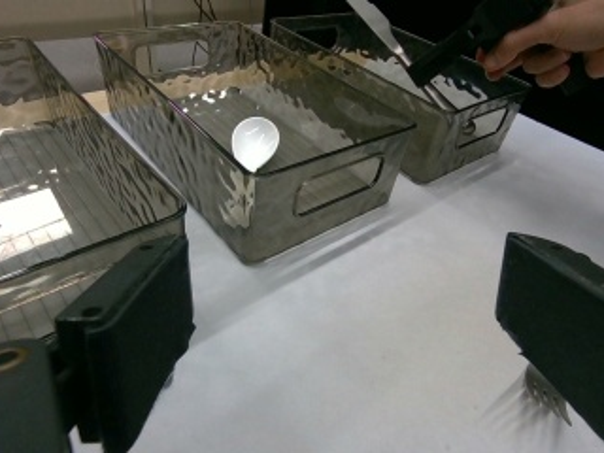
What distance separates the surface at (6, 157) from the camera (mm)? 336mm.
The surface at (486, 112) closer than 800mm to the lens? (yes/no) Yes.
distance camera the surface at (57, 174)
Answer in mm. 327mm.
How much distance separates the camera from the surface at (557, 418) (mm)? 224mm.
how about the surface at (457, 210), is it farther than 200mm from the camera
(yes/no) Yes.
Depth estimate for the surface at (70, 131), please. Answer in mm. 334mm.
